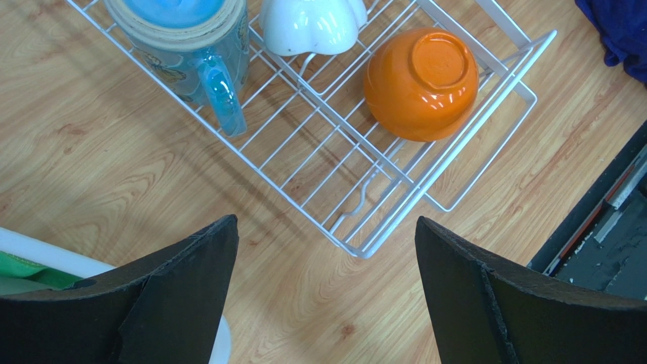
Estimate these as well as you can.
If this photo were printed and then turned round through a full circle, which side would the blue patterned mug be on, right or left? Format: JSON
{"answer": "left"}

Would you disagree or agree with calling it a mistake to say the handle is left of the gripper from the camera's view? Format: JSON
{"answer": "disagree"}

